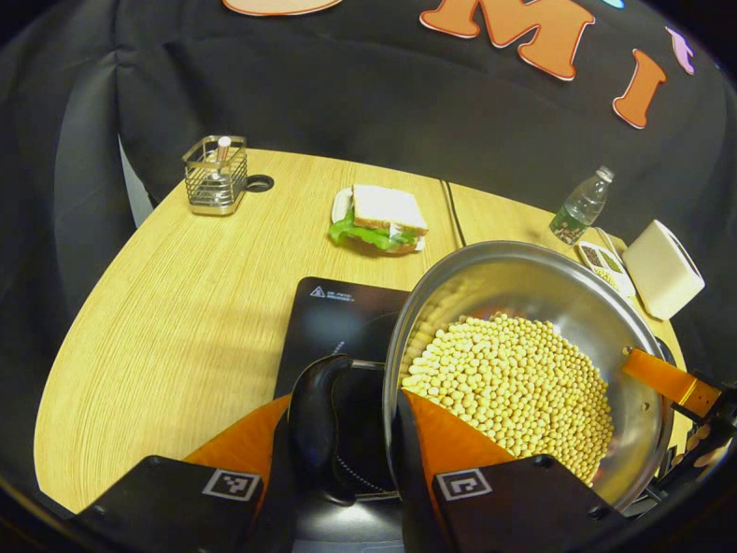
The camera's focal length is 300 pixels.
What distance separates the surface at (442, 87) from the camera (mm)?
444

Camera-to-surface at (333, 285) range (mm)?
276

is the surface at (180, 84) nearer to camera compared to the surface at (118, 322)
Return a boolean.
false

Is the gap between the camera and the surface at (131, 306) smaller than 100 millimeters? Return a boolean.
false

What distance is the surface at (581, 341) from the camera at (mm)?
217

how far away is the surface at (571, 290) from the camera in this shot
[mm]
213

What is the true 3D distance from the surface at (131, 306) to the surface at (442, 87) (mm)?
626

